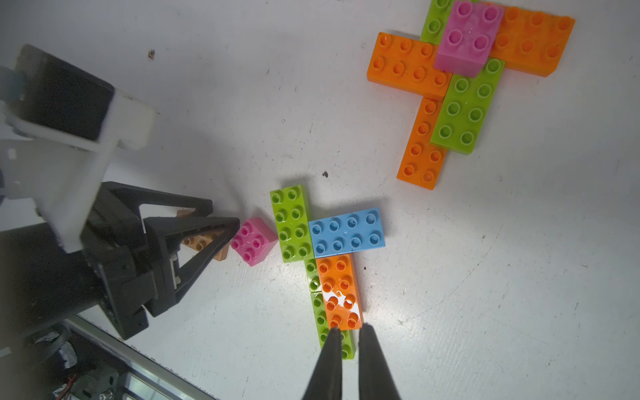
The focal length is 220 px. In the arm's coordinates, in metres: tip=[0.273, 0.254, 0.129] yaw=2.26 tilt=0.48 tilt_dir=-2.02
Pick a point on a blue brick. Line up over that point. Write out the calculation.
Blue brick: at (346, 232)
Where the gripper would land: (358, 259)
Error right in the image ≈ -0.009 m
Error up in the image ≈ 0.025 m
Image right, in the arm's axes = (cos(yaw), sin(yaw)) = (cos(2.26), sin(2.26)) = (-0.636, 0.772)
Image up, in the arm's axes = (-sin(yaw), cos(yaw)) = (-0.772, -0.636)
Move = error right × image right + error up × image up = -0.009 × (-0.636, 0.772) + 0.025 × (-0.772, -0.636) = (-0.014, -0.023) m
Goal = tip + move = (0.273, 0.254) + (-0.014, -0.023) = (0.259, 0.231) m
Distance to move = √((-0.014)² + (-0.023)²) = 0.027 m
Lined up before the move (within 0.02 m)? 0.027 ≥ 0.02, so no
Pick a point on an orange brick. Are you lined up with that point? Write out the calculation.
Orange brick: at (340, 290)
Where the gripper would land: (358, 259)
Error right in the image ≈ -0.015 m
Error up in the image ≈ -0.023 m
Image right, in the arm's axes = (cos(yaw), sin(yaw)) = (cos(2.26), sin(2.26)) = (-0.636, 0.772)
Image up, in the arm's axes = (-sin(yaw), cos(yaw)) = (-0.772, -0.636)
Move = error right × image right + error up × image up = -0.015 × (-0.636, 0.772) + (-0.023) × (-0.772, -0.636) = (0.027, 0.003) m
Goal = tip + move = (0.273, 0.254) + (0.027, 0.003) = (0.300, 0.257) m
Distance to move = √(0.027² + 0.003²) = 0.027 m
Lined up (within 0.02 m)? 0.027 ≥ 0.02, so no
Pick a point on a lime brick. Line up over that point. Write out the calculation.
Lime brick: at (290, 225)
Where the gripper would land: (358, 259)
Error right in the image ≈ -0.060 m
Error up in the image ≈ 0.029 m
Image right, in the arm's axes = (cos(yaw), sin(yaw)) = (cos(2.26), sin(2.26)) = (-0.636, 0.772)
Image up, in the arm's axes = (-sin(yaw), cos(yaw)) = (-0.772, -0.636)
Move = error right × image right + error up × image up = -0.060 × (-0.636, 0.772) + 0.029 × (-0.772, -0.636) = (0.016, -0.065) m
Goal = tip + move = (0.273, 0.254) + (0.016, -0.065) = (0.289, 0.189) m
Distance to move = √(0.016² + (-0.065)²) = 0.067 m
Lined up before the move (within 0.02 m)? 0.067 ≥ 0.02, so no
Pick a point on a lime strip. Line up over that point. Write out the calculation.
Lime strip: at (318, 310)
Where the gripper would land: (358, 259)
Error right in the image ≈ -0.036 m
Error up in the image ≈ -0.045 m
Image right, in the arm's axes = (cos(yaw), sin(yaw)) = (cos(2.26), sin(2.26)) = (-0.636, 0.772)
Image up, in the arm's axes = (-sin(yaw), cos(yaw)) = (-0.772, -0.636)
Move = error right × image right + error up × image up = -0.036 × (-0.636, 0.772) + (-0.045) × (-0.772, -0.636) = (0.058, 0.001) m
Goal = tip + move = (0.273, 0.254) + (0.058, 0.001) = (0.331, 0.255) m
Distance to move = √(0.058² + 0.001²) = 0.058 m
Lined up before the move (within 0.02 m)? 0.058 ≥ 0.02, so no
